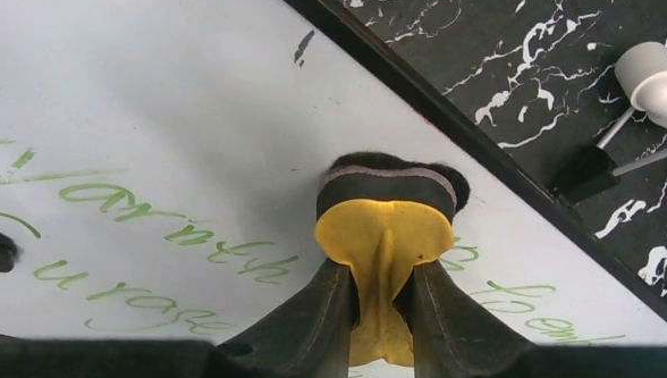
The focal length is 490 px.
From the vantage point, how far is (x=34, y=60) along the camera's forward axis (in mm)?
106

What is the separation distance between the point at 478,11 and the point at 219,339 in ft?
0.79

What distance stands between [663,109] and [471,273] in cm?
21.7

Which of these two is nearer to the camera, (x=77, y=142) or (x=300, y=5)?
(x=300, y=5)

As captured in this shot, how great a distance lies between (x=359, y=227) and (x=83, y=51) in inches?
2.70

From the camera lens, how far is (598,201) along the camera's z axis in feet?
1.09

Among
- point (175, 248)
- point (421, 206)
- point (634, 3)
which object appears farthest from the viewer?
point (634, 3)

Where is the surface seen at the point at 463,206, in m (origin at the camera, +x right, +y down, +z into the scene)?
(0.038, 0.005, 0.139)

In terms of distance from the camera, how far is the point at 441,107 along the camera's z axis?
0.11 meters

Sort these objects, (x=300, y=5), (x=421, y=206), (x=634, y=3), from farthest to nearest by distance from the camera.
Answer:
(x=634, y=3) > (x=421, y=206) > (x=300, y=5)

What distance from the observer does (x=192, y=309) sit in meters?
0.19

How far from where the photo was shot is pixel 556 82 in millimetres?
317

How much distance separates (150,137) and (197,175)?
0.02 metres

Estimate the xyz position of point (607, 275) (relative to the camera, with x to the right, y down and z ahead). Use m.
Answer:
(0.100, 0.032, 0.169)

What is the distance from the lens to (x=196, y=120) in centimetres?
11.8

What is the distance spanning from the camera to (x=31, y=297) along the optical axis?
0.623 ft

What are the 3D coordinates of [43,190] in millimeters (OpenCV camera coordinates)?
(-77, 0, 141)

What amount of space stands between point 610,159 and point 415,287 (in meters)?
0.25

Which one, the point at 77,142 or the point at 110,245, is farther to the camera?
the point at 110,245

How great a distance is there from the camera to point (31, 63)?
0.350 ft

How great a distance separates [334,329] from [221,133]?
5.8 cm

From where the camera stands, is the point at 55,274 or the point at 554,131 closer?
the point at 55,274

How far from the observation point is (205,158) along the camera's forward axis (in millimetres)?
127
